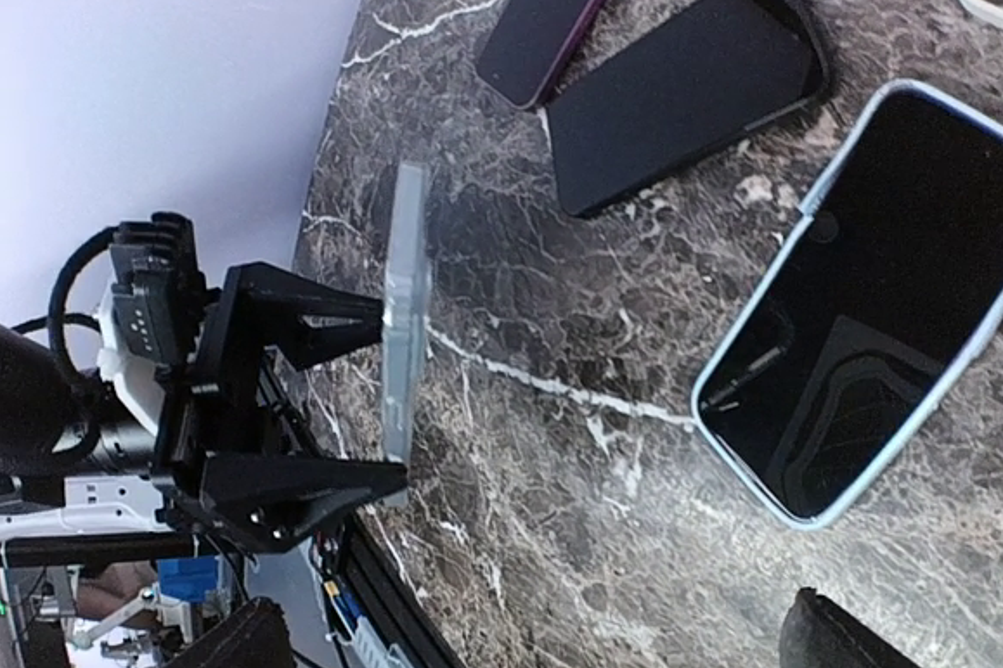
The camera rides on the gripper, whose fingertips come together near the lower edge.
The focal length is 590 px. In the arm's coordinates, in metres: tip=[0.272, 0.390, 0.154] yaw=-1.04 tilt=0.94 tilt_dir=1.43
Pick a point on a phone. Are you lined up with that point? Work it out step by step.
Phone: at (931, 215)
Spot straight below the gripper: (819, 510)
Gap right in the image: about 0.044 m
Gap up in the image: about 0.095 m
Image right, in the arm's axes = (cos(yaw), sin(yaw)) = (cos(-1.04), sin(-1.04)) = (0.506, -0.862)
Image up, in the arm's axes = (-sin(yaw), cos(yaw)) = (0.862, 0.506)
Move = gap right * image right + gap up * image up = 0.044 * (0.506, -0.862) + 0.095 * (0.862, 0.506) = (0.104, 0.010) m
Target = tip + move = (0.272, 0.390) + (0.104, 0.010) = (0.376, 0.400) m
Length of the move = sqrt(0.104^2 + 0.010^2) = 0.104 m
Lined up (within 0.02 m)? 0.104 >= 0.02, so no
